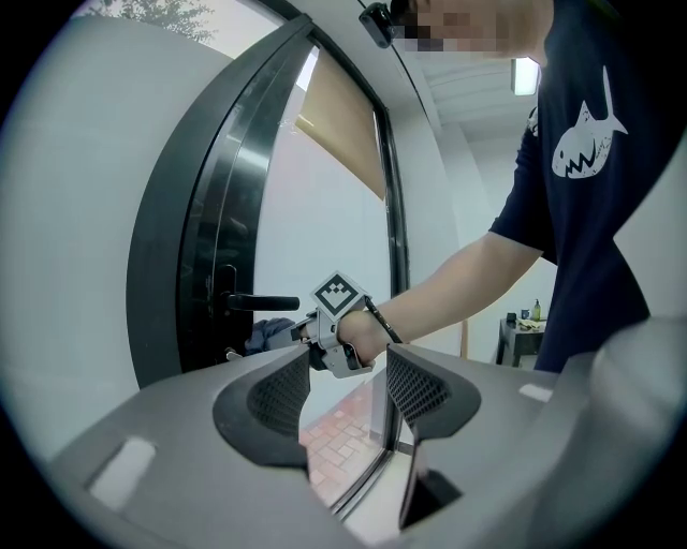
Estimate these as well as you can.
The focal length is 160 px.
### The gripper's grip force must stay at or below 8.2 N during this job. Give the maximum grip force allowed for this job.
8.2 N

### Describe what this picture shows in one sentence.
A fisheye view from a gripper shows a person in a dark shark-print T-shirt reaching toward a dark-framed glass door with a device that has a black-and-white square marker on it.

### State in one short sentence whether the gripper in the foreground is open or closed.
The gripper is open.

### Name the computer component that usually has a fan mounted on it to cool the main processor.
The heat sink

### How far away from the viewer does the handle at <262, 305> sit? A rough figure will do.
23 cm.

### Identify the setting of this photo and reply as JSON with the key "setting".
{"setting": "a white-walled room beside a dark-framed glass door, with brick paving visible past it"}

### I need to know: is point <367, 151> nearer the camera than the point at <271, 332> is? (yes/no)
No.

